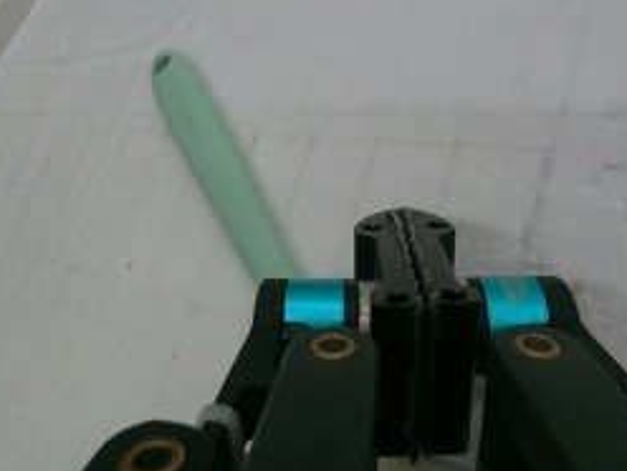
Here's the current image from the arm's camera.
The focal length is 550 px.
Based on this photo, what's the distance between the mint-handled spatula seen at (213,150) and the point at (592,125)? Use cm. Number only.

9.9

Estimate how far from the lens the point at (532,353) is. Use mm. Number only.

64

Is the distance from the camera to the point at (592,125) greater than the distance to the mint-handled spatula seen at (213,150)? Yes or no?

No.

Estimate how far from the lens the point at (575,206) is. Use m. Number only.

0.098

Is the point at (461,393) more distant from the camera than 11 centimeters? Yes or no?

No.

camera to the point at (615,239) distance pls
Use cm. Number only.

9.3

